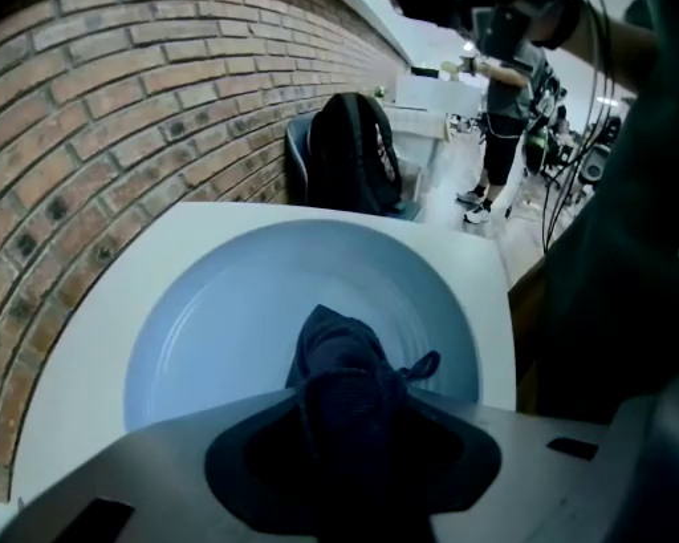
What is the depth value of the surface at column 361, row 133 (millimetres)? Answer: 617 mm
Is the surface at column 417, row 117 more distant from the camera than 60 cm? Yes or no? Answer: yes
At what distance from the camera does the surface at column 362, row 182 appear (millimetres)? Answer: 711 mm
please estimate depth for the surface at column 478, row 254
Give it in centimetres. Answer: 19.5 cm
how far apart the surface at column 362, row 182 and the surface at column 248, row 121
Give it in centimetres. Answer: 42.2 cm
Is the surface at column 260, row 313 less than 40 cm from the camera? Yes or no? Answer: yes
